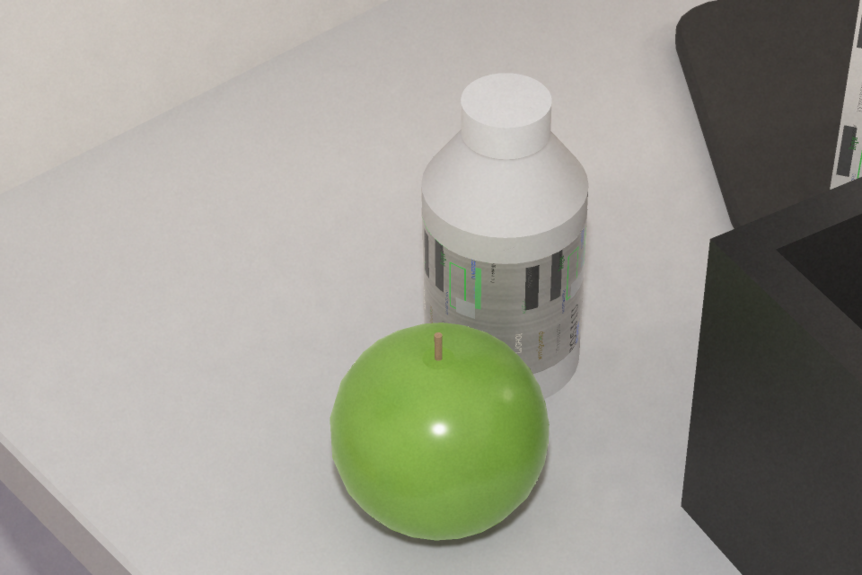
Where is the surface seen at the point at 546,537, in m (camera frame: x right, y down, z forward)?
(0.039, 0.084, 0.667)

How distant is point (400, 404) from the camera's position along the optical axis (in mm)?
627

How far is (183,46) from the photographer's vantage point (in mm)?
831

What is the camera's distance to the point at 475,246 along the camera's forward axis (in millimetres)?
663

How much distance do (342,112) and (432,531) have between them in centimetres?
25.6

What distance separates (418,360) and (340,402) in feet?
0.10

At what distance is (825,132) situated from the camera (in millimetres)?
812

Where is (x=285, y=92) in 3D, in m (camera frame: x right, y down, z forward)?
(-0.062, -0.083, 0.853)

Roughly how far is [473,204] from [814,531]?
155mm

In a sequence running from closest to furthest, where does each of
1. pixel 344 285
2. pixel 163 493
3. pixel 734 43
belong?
pixel 163 493, pixel 344 285, pixel 734 43

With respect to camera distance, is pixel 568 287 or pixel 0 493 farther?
pixel 0 493

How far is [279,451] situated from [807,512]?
193 millimetres

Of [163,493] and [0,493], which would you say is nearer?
[163,493]

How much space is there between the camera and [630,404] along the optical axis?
28.05 inches

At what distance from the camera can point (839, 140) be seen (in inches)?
25.87

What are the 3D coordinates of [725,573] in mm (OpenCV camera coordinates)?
(97, 94, 655)

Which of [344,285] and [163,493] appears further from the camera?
[344,285]

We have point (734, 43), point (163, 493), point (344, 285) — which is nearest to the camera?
point (163, 493)

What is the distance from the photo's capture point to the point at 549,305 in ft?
2.25

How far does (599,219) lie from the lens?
0.79 meters

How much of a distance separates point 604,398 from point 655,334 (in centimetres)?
3.9

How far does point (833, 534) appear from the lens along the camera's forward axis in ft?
1.94

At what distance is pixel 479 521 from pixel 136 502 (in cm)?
12.3
